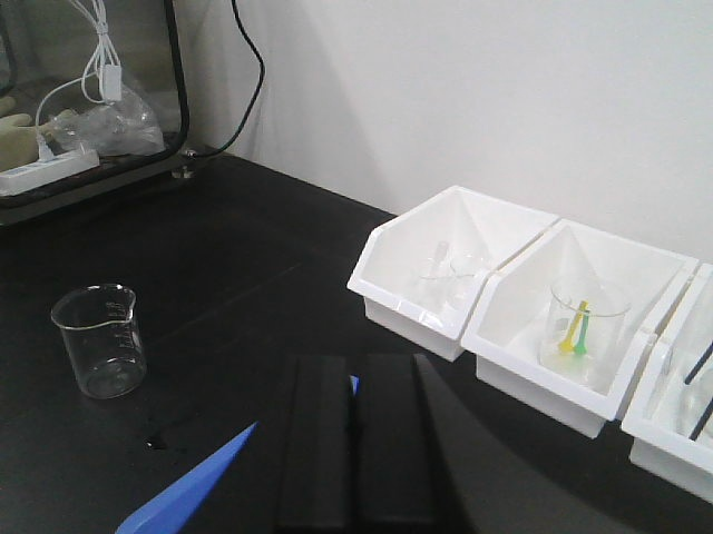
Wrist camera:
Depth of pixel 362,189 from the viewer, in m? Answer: about 0.977 m
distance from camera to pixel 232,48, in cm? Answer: about 105.9 cm
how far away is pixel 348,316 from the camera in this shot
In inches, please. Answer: about 27.3 in
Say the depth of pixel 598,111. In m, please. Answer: about 0.666 m
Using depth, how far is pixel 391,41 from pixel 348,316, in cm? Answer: about 42.0 cm
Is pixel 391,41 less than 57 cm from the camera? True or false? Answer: false
